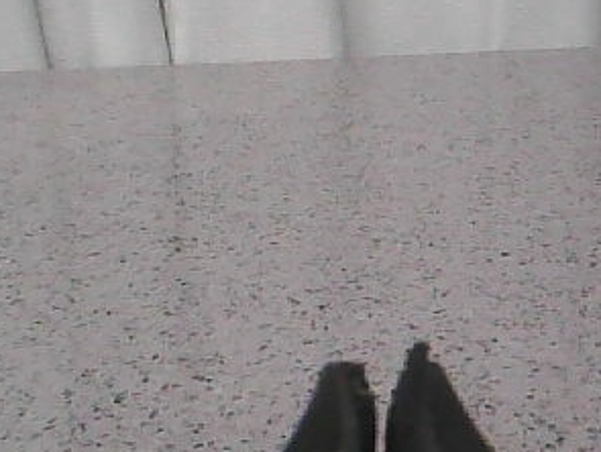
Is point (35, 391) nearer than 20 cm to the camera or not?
no
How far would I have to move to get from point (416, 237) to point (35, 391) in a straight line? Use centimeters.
They're about 14.8 cm apart.
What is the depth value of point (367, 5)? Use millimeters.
It's 622 mm away.
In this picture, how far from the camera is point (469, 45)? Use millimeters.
About 605 mm.
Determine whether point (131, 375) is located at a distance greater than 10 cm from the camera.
yes
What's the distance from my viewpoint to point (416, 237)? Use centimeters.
It's about 38.0 cm away.
